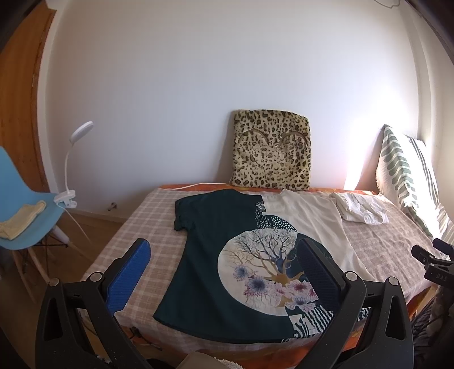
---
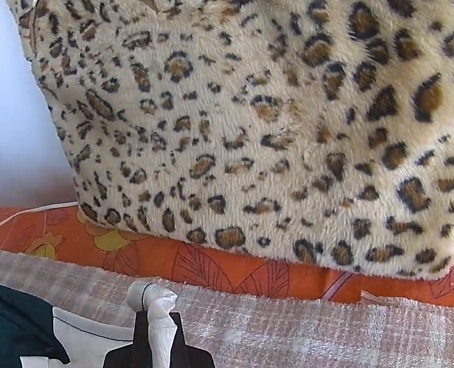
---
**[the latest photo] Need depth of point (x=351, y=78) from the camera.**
17.8 centimeters.

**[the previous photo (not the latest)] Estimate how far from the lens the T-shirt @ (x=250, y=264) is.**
37.3 centimeters.

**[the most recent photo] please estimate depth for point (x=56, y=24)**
23.9 centimeters.

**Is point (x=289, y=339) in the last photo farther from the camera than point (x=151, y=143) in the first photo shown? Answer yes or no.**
No.

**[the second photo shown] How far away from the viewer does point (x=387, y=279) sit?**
21.0 centimeters.

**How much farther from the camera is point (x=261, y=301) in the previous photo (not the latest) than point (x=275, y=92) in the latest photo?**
6.9 centimeters.

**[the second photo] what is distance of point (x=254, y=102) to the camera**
21.7 centimeters.

